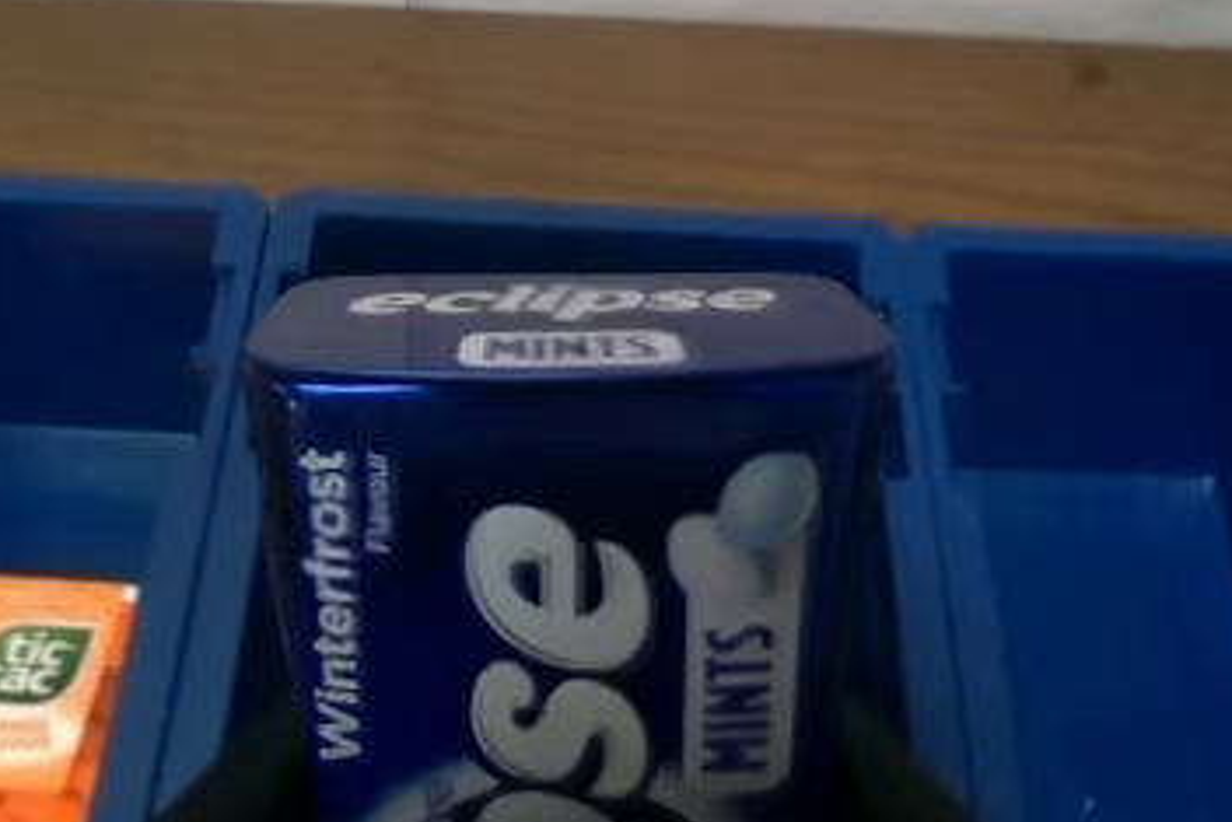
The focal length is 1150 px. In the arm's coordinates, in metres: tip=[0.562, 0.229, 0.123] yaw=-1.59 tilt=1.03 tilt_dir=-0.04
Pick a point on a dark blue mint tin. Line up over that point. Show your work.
Dark blue mint tin: at (565, 648)
Going straight down, the gripper lands at: (596, 695)
Gap right in the image ≈ -0.003 m
Gap up in the image ≈ -0.005 m (as if seen from straight overhead; perspective puts the point's pixel above the landing spot)
Image right, in the arm's axes = (cos(yaw), sin(yaw)) = (cos(-1.59), sin(-1.59)) = (-0.019, -1.000)
Image up, in the arm's axes = (-sin(yaw), cos(yaw)) = (1.000, -0.019)
Move = gap right × image right + gap up × image up = -0.003 × (-0.019, -1.000) + (-0.005) × (1.000, -0.019) = (-0.005, 0.003) m
New position = tip + move = (0.562, 0.229) + (-0.005, 0.003) = (0.557, 0.232) m
Length of the move = √((-0.005)² + 0.003²) = 0.006 m
Lined up already (within 0.02 m)? 0.006 < 0.02, so yes
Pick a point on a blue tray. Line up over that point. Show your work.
Blue tray: at (1230, 316)
Going straight down, the gripper lands at: (596, 695)
Gap right in the image ≈ 0.110 m
Gap up in the image ≈ 0.083 m
Image right, in the arm's axes = (cos(yaw), sin(yaw)) = (cos(-1.59), sin(-1.59)) = (-0.019, -1.000)
Image up, in the arm's axes = (-sin(yaw), cos(yaw)) = (1.000, -0.019)
Move = gap right × image right + gap up × image up = 0.110 × (-0.019, -1.000) + 0.083 × (1.000, -0.019) = (0.081, -0.112) m
New position = tip + move = (0.562, 0.229) + (0.081, -0.112) = (0.643, 0.117) m
Length of the move = √(0.081² + (-0.112)²) = 0.138 m
Lined up already (within 0.02 m)? 0.138 ≥ 0.02, so no
